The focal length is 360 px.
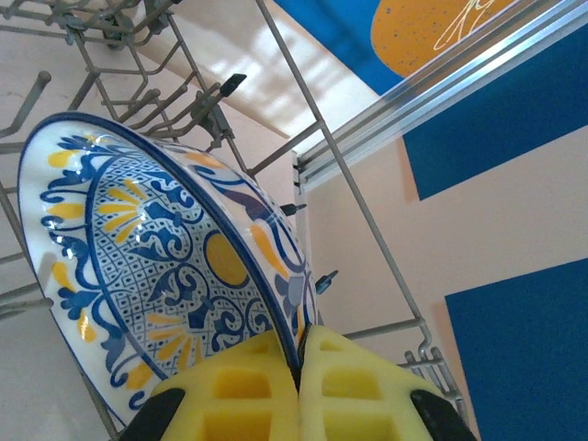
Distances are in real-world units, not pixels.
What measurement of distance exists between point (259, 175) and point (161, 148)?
34.8 cm

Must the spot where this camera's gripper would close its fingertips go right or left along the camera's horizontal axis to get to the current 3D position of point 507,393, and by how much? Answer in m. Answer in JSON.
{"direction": "right", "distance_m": 0.174}

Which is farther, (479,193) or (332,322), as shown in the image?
(332,322)

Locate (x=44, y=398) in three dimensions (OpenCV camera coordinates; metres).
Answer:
(-0.145, 0.104, 0.209)

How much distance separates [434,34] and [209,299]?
14.74 inches

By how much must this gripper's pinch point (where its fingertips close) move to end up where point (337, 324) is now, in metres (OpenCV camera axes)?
(0.053, 0.092, 0.339)

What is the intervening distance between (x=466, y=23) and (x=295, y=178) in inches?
10.45

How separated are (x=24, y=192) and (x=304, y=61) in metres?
0.342

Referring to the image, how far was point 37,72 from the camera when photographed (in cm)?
28.3

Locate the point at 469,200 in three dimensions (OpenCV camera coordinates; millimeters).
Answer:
(179, -20, 365)

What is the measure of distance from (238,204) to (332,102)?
0.407 meters

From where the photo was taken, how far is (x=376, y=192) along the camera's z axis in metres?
0.456

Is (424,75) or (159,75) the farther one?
(424,75)

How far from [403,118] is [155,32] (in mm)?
288

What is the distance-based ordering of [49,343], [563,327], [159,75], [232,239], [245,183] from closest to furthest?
[232,239] → [245,183] → [49,343] → [563,327] → [159,75]

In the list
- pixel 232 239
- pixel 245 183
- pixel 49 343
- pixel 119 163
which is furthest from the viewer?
pixel 49 343

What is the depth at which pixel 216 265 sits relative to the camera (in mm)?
146

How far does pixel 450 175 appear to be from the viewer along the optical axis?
0.388 meters

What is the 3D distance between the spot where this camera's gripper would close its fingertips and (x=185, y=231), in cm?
7.5

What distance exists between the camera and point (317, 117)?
0.785 ft

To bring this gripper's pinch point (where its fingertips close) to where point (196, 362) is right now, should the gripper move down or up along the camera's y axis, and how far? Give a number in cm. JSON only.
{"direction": "down", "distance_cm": 2.5}

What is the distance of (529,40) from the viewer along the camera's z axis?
1.162ft

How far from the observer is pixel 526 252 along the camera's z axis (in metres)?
0.313

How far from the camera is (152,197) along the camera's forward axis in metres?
0.140

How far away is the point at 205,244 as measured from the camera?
0.145m

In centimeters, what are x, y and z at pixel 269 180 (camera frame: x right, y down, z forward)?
(-2.7, -4.8, 43.6)

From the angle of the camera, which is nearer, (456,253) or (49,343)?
(49,343)
